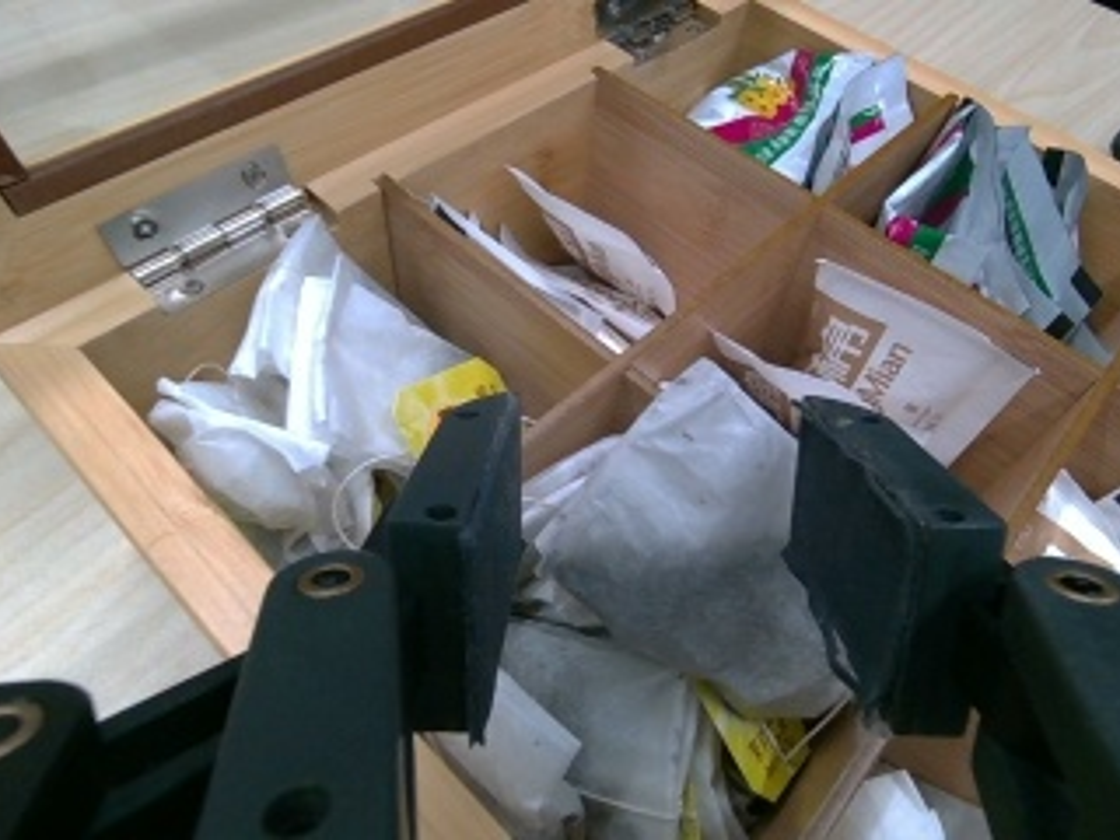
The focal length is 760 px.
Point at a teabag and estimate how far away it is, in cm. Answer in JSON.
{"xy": [621, 701], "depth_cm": 12.0}
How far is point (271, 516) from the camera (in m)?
0.127
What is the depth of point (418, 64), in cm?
17.4
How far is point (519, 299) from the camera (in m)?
0.152
